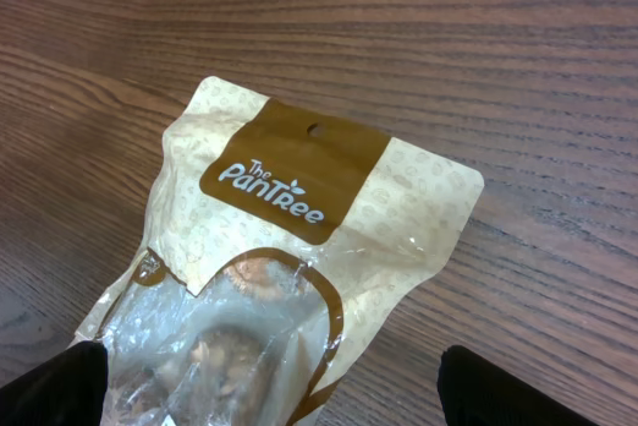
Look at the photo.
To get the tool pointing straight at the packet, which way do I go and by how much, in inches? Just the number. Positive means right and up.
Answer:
0.5, 0.1
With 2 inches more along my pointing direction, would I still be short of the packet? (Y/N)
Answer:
Y
